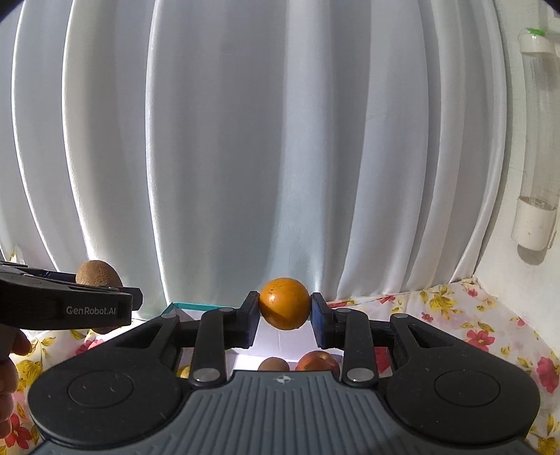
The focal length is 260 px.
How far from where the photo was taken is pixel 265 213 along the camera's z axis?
42.4 centimetres

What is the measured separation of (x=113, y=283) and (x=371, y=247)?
0.414 meters

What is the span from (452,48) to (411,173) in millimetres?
257

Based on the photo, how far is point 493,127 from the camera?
0.373m

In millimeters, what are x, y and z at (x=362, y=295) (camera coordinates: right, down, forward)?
(167, 126, 525)

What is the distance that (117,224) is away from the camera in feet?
1.244

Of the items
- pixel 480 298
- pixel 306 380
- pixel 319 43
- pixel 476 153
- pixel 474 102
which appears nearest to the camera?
pixel 306 380

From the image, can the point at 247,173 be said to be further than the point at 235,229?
No

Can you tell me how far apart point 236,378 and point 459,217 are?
565 mm

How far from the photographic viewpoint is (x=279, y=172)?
1.304ft

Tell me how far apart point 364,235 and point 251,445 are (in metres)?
0.444

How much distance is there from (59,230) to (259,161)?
1.412 feet

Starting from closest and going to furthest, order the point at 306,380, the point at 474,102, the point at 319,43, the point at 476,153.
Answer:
1. the point at 306,380
2. the point at 319,43
3. the point at 474,102
4. the point at 476,153

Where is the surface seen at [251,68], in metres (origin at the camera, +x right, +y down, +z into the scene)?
(-0.047, -0.243, 0.322)

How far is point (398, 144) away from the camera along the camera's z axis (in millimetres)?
376

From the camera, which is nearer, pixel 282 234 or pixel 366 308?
pixel 282 234

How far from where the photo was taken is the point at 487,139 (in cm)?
39.2

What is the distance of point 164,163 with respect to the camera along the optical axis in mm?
340

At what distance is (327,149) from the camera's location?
373 mm

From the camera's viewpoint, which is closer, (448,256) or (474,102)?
(474,102)

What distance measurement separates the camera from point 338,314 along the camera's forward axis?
0.098 m

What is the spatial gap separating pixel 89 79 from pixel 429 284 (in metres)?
0.779

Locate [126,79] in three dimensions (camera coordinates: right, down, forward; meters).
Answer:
(-0.239, -0.238, 0.291)
